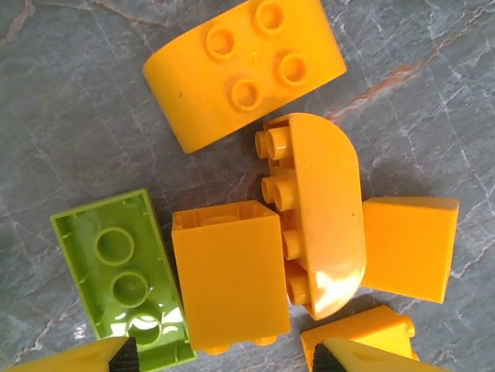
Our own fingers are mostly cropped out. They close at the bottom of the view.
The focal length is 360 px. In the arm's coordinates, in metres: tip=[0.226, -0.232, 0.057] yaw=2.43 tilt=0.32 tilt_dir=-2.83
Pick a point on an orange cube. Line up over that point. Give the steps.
Orange cube: at (230, 280)
Where the gripper would land: (217, 327)
Gap right in the picture: about 0.005 m
Gap up in the picture: about 0.015 m
Picture right, in the arm's axes = (cos(yaw), sin(yaw)) = (cos(2.43), sin(2.43)) = (-0.757, 0.653)
Picture up, in the arm's axes = (-sin(yaw), cos(yaw)) = (-0.653, -0.757)
Move = gap right * picture right + gap up * picture up = 0.005 * (-0.757, 0.653) + 0.015 * (-0.653, -0.757) = (-0.014, -0.008) m
Goal = tip + move = (0.226, -0.232) + (-0.014, -0.008) = (0.212, -0.240) m
Length of the move = sqrt((-0.014)^2 + (-0.008)^2) = 0.016 m
Already lined up (within 0.02 m)? 0.016 < 0.02, so yes
